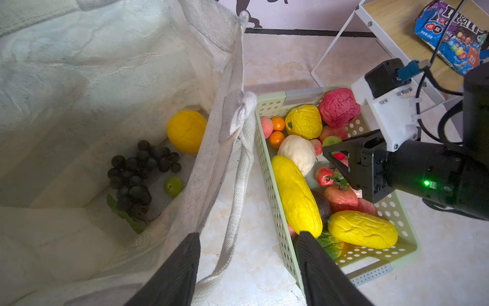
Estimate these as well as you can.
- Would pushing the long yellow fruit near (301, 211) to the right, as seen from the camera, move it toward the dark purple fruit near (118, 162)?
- No
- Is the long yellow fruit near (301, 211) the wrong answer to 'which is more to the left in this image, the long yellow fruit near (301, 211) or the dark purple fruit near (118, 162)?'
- Yes
